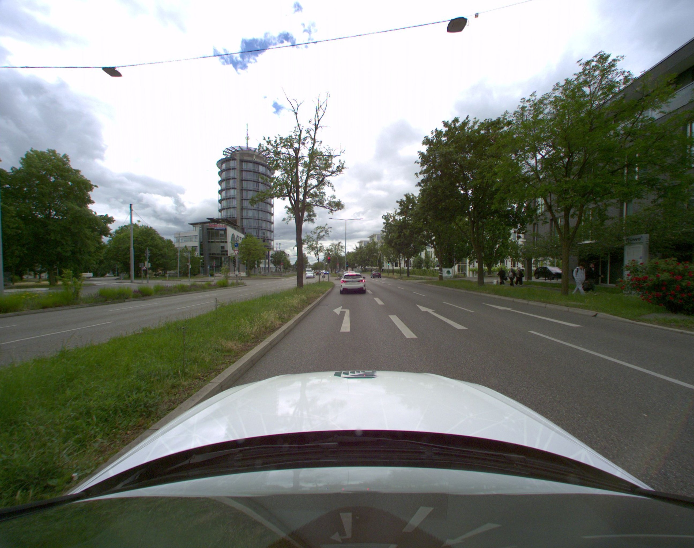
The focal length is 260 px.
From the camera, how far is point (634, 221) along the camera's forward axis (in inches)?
581

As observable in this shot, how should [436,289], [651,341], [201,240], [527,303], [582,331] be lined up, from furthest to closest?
[201,240] → [436,289] → [527,303] → [582,331] → [651,341]

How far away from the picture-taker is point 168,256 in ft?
194

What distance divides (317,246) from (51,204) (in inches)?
1082

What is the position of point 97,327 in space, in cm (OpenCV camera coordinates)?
(-784, 166, 800)

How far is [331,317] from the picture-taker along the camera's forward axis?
28.6 feet

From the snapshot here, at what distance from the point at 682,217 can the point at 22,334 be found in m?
26.3

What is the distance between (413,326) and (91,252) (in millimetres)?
41163

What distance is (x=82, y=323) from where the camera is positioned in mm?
8676

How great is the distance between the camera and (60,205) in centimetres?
2811

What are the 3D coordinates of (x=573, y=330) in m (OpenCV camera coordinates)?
(5.31, 1.37, 6.23)

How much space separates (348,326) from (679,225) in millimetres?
17197

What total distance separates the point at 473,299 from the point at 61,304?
20.5 metres

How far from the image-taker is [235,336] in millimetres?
5403

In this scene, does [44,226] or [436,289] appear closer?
[436,289]

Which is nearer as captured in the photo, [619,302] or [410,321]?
[410,321]

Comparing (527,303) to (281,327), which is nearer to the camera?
(281,327)

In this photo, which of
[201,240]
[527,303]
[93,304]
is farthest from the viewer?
[201,240]

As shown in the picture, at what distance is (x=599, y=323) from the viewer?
6.89m

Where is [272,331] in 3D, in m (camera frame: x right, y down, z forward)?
(-1.90, 1.40, 6.21)

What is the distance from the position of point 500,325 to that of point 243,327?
21.3 ft

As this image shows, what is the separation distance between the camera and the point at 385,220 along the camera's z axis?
1674 inches

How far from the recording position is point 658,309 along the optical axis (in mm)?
7637
